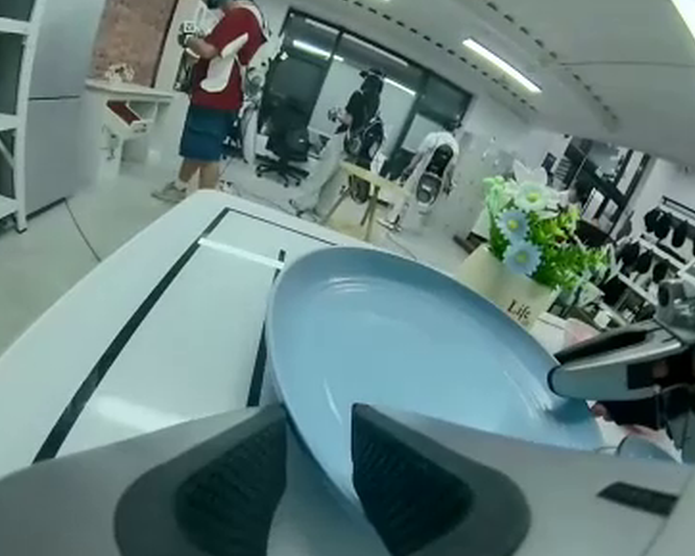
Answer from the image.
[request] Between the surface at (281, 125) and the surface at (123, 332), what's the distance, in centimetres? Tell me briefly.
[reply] Close to 403.1 centimetres.
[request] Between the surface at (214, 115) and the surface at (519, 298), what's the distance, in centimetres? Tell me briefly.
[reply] Close to 178.2 centimetres.
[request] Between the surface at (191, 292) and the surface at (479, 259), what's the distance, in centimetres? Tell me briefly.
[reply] Close to 32.2 centimetres.
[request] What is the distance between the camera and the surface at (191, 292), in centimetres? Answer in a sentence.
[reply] I'd estimate 19.4 centimetres.
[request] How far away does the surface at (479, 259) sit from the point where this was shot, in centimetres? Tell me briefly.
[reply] Maybe 35.2 centimetres.
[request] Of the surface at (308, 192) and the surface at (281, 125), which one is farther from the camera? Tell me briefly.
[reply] Probably the surface at (281, 125).
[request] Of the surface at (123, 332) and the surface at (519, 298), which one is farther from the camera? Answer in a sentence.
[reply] The farther one is the surface at (519, 298).
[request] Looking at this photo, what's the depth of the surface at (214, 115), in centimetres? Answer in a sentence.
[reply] The depth is 144.9 centimetres.
